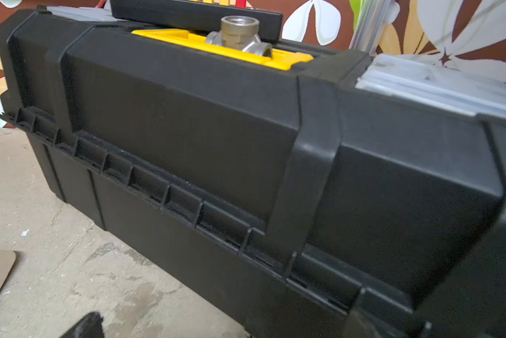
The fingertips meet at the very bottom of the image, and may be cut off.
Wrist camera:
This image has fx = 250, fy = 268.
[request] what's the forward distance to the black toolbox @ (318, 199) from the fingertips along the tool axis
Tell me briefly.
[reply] About 1.3 inches.
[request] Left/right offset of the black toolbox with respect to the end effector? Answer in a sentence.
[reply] My estimate is 1.6 inches right.
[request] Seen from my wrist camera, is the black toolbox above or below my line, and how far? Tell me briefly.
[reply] Around 1.3 inches up, I think.
